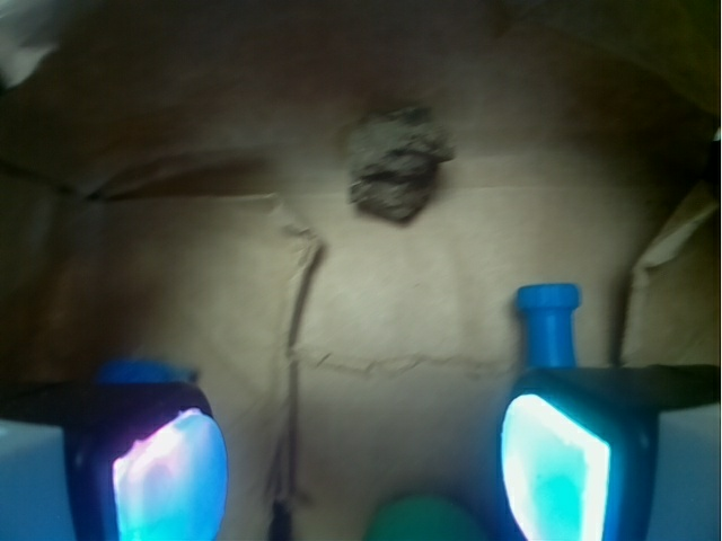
The depth of the rock @ column 394, row 163 is eleven centimetres.
The depth of the green ball @ column 423, row 522 is ten centimetres.
The estimated width of the rock @ column 394, row 163 is three centimetres.
A string stretched from the rock @ column 394, row 163 to the green ball @ column 423, row 522 would measure ten centimetres.
